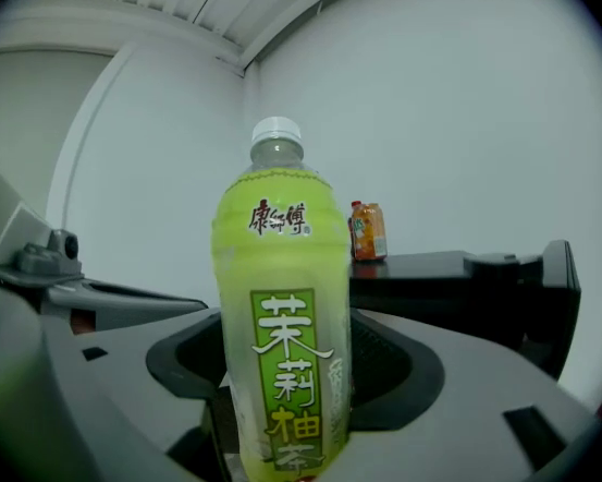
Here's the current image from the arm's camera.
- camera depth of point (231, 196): 7.9cm.
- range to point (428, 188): 41.0cm.
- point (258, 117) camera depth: 95.1cm.
